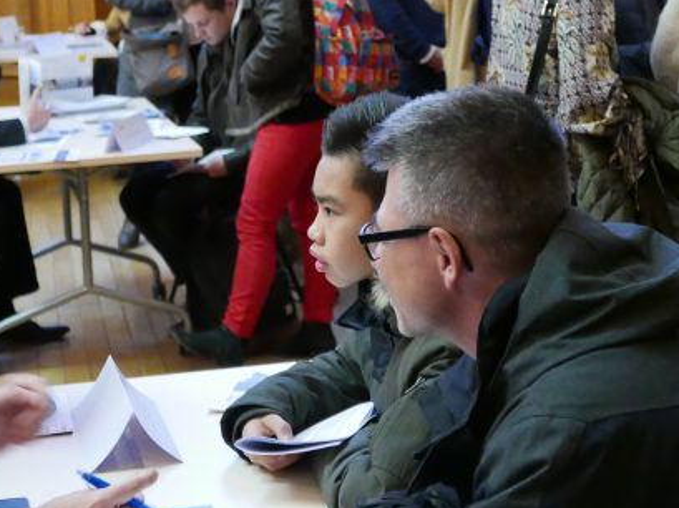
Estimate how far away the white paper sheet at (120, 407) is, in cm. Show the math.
Endpoints: (110, 357), (110, 470)
Real size ≈ 16.7 cm
Size in pixels = 470 - 357 = 113 px
Focal length ≈ 1430 px
Depth = focal length × real size / size in pixels = 1430 × 16.7 / 113 = 211.3 cm
